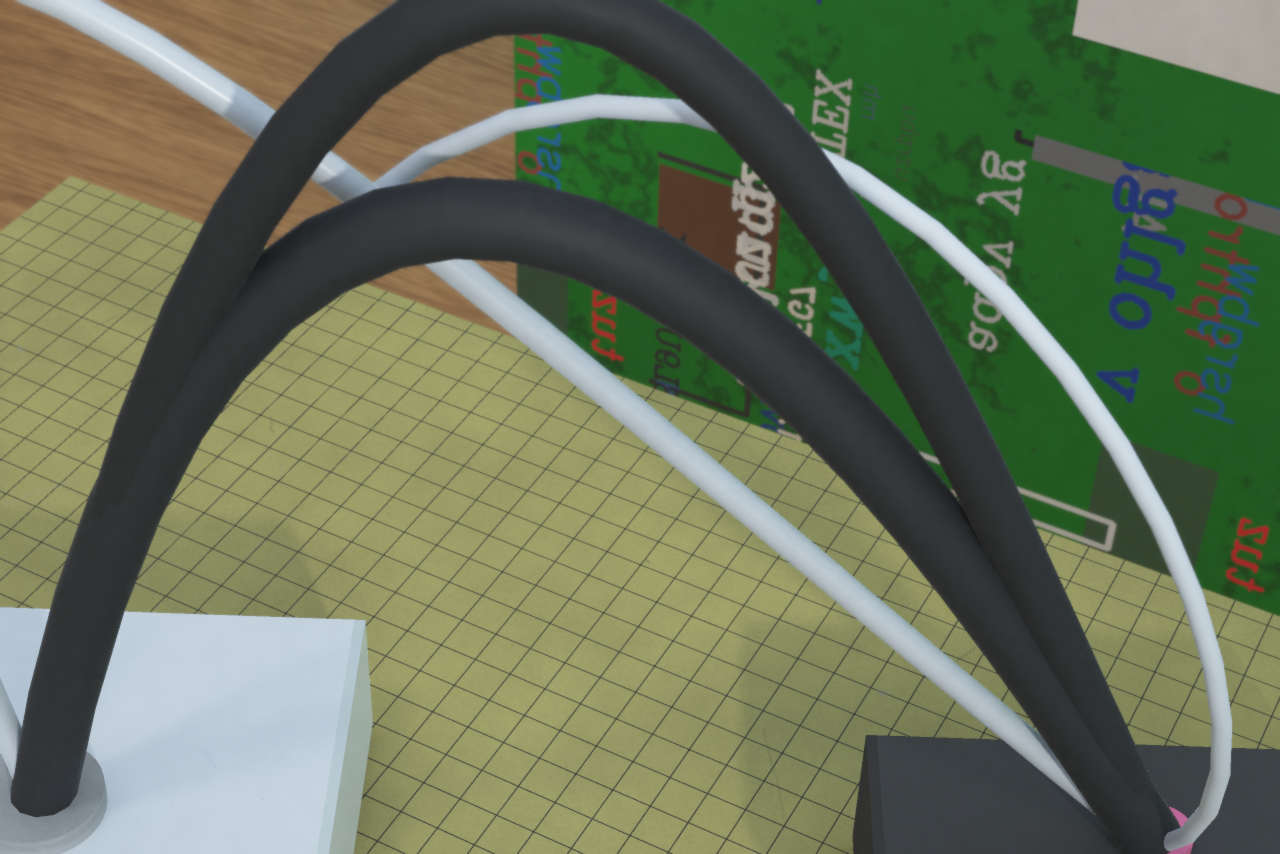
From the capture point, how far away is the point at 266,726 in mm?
471

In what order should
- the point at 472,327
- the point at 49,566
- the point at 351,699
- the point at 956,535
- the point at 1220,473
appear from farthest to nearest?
the point at 1220,473, the point at 472,327, the point at 49,566, the point at 351,699, the point at 956,535

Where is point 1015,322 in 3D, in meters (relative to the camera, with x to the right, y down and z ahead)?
(0.056, -0.016, 0.348)

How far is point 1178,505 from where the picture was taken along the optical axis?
0.90 metres

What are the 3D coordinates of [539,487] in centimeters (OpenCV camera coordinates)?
(-2.5, 1.5, 58.0)

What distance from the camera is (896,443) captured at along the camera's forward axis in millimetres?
376

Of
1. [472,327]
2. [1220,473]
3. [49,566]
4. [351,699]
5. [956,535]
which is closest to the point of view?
[956,535]

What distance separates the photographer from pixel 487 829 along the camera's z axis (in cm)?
49.9

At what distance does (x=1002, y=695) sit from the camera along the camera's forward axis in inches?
20.94

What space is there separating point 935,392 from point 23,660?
21.7cm

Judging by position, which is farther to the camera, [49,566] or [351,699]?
[49,566]

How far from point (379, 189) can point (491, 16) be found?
0.141 feet

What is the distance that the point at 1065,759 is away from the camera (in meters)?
0.43

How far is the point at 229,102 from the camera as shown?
0.36 meters

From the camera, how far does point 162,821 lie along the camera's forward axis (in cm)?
45.2

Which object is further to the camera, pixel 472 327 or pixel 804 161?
pixel 472 327

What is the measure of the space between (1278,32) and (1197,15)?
2.7 centimetres

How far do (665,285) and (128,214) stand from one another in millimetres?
348

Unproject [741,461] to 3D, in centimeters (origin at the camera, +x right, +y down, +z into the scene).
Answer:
(2.6, 0.9, 59.0)

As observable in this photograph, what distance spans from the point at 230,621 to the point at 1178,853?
19.9 cm

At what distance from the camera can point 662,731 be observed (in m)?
0.52

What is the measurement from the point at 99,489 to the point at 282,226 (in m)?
1.38

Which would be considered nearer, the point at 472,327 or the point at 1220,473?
the point at 472,327
